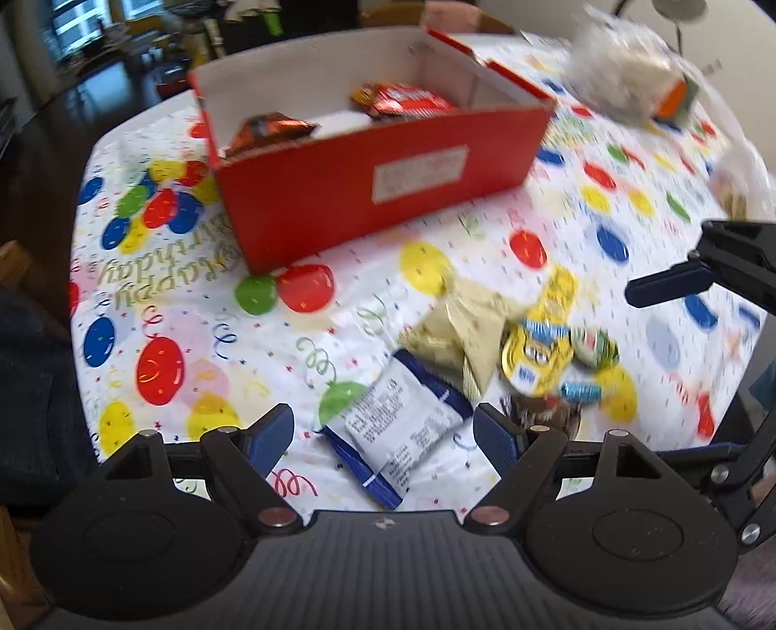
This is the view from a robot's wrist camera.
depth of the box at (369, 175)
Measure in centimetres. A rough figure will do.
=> Around 23cm.
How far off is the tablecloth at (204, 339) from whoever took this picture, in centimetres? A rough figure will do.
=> I'd estimate 24cm.
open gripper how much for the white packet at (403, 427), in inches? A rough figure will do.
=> Just about 2in.
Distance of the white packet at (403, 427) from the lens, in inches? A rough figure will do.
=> Its depth is about 8in.
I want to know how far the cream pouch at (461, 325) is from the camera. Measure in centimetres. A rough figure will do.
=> 21cm from the camera.
